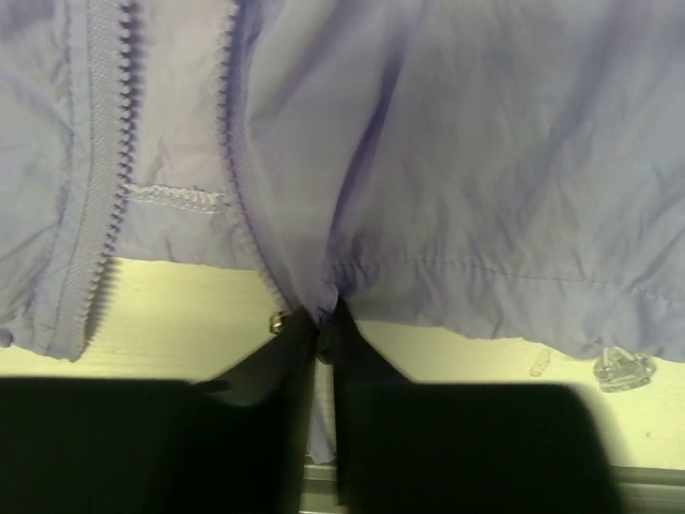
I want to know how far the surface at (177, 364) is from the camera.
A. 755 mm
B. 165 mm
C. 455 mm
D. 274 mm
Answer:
B. 165 mm
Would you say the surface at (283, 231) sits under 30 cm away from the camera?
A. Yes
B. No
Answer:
A. Yes
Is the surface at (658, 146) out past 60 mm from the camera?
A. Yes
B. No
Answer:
A. Yes
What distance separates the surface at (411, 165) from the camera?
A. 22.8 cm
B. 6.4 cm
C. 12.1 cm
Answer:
C. 12.1 cm
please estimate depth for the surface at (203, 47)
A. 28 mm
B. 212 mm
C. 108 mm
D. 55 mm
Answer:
C. 108 mm
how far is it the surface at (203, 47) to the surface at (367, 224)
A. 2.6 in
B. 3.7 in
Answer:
A. 2.6 in
